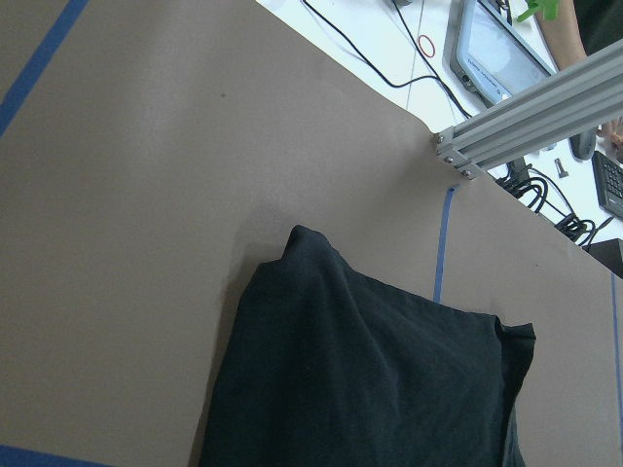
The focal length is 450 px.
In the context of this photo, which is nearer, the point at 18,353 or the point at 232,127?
the point at 18,353

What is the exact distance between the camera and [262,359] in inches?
12.95

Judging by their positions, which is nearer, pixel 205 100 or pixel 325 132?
pixel 205 100

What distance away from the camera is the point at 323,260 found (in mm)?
354

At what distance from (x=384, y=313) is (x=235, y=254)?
0.152m

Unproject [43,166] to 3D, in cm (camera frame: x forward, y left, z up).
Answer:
(28.5, 16.9, 4.4)

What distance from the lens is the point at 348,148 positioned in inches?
17.66

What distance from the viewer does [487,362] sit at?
0.488 meters

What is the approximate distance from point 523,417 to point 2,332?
1.668 ft

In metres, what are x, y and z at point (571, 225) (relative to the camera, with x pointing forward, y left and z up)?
(0.796, -0.457, 0.019)

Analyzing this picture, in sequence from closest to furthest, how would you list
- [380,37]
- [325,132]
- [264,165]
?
[264,165], [325,132], [380,37]

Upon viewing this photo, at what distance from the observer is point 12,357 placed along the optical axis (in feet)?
0.826

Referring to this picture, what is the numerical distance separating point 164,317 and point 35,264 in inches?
3.33

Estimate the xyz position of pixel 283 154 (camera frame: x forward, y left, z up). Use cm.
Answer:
(39.9, 2.5, 7.2)

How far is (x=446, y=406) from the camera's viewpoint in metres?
0.428

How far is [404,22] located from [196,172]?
56.1 cm

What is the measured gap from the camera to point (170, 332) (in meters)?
0.307

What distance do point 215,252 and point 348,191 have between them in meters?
0.154

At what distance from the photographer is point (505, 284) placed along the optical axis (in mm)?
549

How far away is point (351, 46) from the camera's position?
0.657 m

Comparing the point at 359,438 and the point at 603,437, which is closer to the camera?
the point at 359,438

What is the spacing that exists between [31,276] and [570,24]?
3.995 ft

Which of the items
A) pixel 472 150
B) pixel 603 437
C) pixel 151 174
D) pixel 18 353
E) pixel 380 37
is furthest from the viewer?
pixel 380 37
